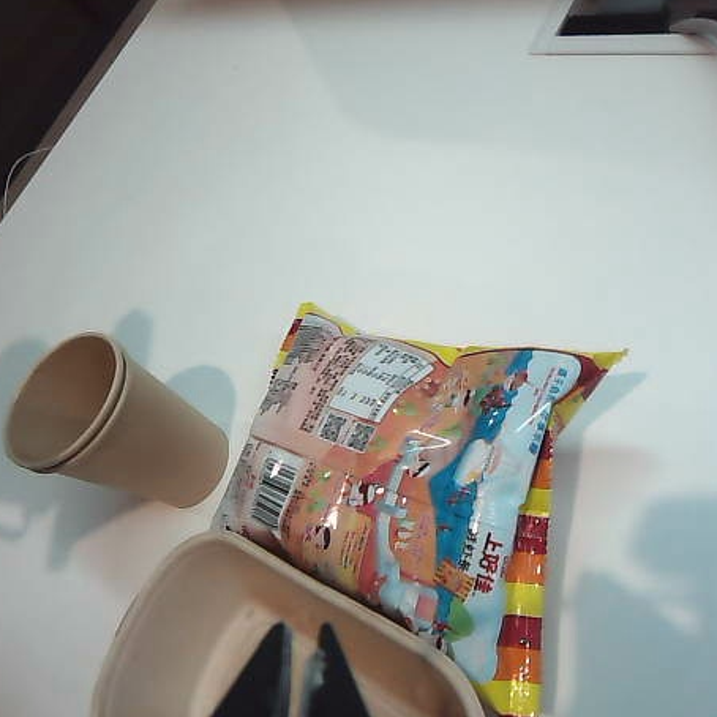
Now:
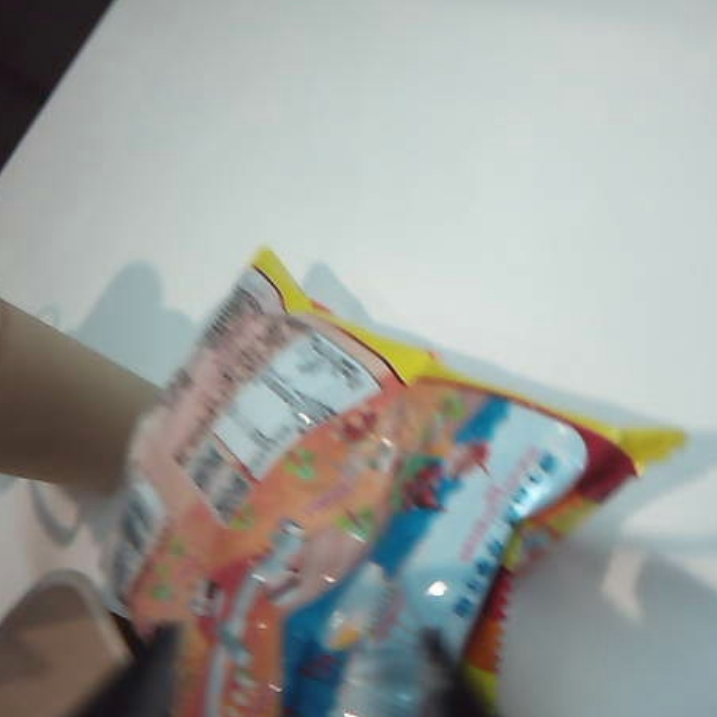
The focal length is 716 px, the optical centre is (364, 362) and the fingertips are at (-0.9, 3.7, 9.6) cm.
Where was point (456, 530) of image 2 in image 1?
[522, 412]
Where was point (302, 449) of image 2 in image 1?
[403, 401]
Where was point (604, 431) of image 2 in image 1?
[585, 355]
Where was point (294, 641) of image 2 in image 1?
[437, 490]
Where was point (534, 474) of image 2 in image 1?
[556, 378]
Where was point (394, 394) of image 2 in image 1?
[441, 371]
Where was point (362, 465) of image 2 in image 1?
[441, 406]
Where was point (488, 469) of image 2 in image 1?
[529, 382]
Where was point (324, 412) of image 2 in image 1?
[407, 382]
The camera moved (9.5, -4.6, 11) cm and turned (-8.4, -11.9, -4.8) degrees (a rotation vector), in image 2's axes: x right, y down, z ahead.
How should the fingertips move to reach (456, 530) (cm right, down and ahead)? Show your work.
Same point in image 1: (522, 412)
Lens distortion: small
With the camera's turn undone = (522, 412) rotated by (8.4, 11.9, 4.8) degrees = (687, 327)
Parallax in x = 687 − 456 = 231 px
Pixels from centre = 687 − 364 = 323 px
Depth = (focal length × move right − pixels from centre × move ahead) / parallax = (716 × 9.5 − 323 × 11) / 231 = (6802 − 3553) / 231 = 3249 / 231 = 14.1 cm
Right of the camera = (x − centre x) × depth / focal length = (456 − 364) × 14.1 / 716 = 1.8 cm
Down from the camera = (y − centre y) × depth / focal length = (530 − 362) × 14.1 / 716 = 3.3 cm
Offset = (right, down, depth) − fingertips = (1.8, 3.3, 14.1) − (-0.9, 3.7, 9.6) = (2.7, -0.4, 4.5) cm
Would the fingertips close on that exact spot? no
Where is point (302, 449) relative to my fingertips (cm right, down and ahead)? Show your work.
Same point in image 1: (403, 401)
Lens distortion: small
With the camera's turn undone = (403, 401) rotated by (8.4, 11.9, 4.8) degrees = (557, 305)
Parallax in x = 557 − 302 = 255 px
Pixels from centre = 557 − 364 = 193 px
Depth = (focal length × move right − pixels from centre × move ahead) / parallax = (716 × 9.5 − 193 × 11) / 255 = (6802 − 2123) / 255 = 4679 / 255 = 18.3 cm
Right of the camera = (x − centre x) × depth / focal length = (302 − 364) × 18.3 / 716 = -1.6 cm
Down from the camera = (y − centre y) × depth / focal length = (449 − 362) × 18.3 / 716 = 2.2 cm
Offset = (right, down, depth) − fingertips = (-1.6, 2.2, 18.3) − (-0.9, 3.7, 9.6) = (-0.7, -1.5, 8.7) cm
Would the fingertips close on that exact spot? no
